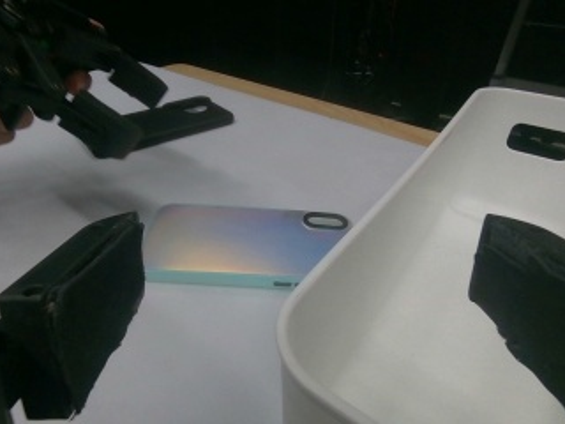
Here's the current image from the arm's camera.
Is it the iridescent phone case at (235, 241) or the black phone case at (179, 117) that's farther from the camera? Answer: the black phone case
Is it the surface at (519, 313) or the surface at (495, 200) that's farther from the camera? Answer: the surface at (495, 200)
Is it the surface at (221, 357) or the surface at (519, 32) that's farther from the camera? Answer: the surface at (519, 32)
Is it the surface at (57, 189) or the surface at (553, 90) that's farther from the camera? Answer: the surface at (553, 90)
